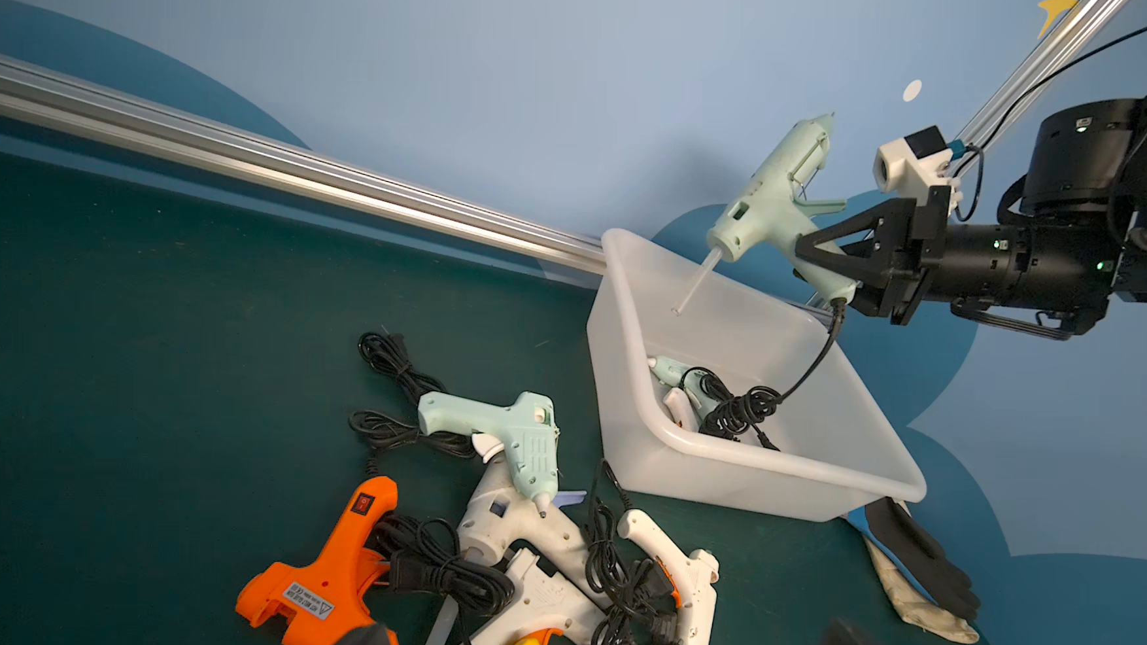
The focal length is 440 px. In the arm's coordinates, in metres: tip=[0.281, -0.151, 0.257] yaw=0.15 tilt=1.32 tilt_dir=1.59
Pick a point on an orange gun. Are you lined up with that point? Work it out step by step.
Orange gun: pixel (315, 594)
Spot straight below the gripper: below the image
Error right in the image ≈ -0.080 m
Error up in the image ≈ 0.067 m
Image right, in the arm's axes = (cos(yaw), sin(yaw)) = (cos(0.15), sin(0.15)) = (0.989, 0.149)
Image up, in the arm's axes = (-sin(yaw), cos(yaw)) = (-0.149, 0.989)
Move = error right · image right + error up · image up = -0.080 · (0.989, 0.149) + 0.067 · (-0.149, 0.989) = (-0.089, 0.054) m
Goal = tip + move = (0.281, -0.151) + (-0.089, 0.054) = (0.192, -0.097) m
Length of the move = √((-0.089)² + 0.054²) = 0.104 m
Lined up (within 0.02 m)? 0.104 ≥ 0.02, so no
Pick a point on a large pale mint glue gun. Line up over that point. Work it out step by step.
Large pale mint glue gun: pixel (516, 428)
Spot straight below the gripper: below the image
Error right in the image ≈ 0.008 m
Error up in the image ≈ 0.186 m
Image right, in the arm's axes = (cos(yaw), sin(yaw)) = (cos(0.15), sin(0.15)) = (0.989, 0.149)
Image up, in the arm's axes = (-sin(yaw), cos(yaw)) = (-0.149, 0.989)
Move = error right · image right + error up · image up = 0.008 · (0.989, 0.149) + 0.186 · (-0.149, 0.989) = (-0.020, 0.185) m
Goal = tip + move = (0.281, -0.151) + (-0.020, 0.185) = (0.261, 0.034) m
Length of the move = √((-0.020)² + 0.185²) = 0.186 m
Lined up already (within 0.02 m)? 0.186 ≥ 0.02, so no
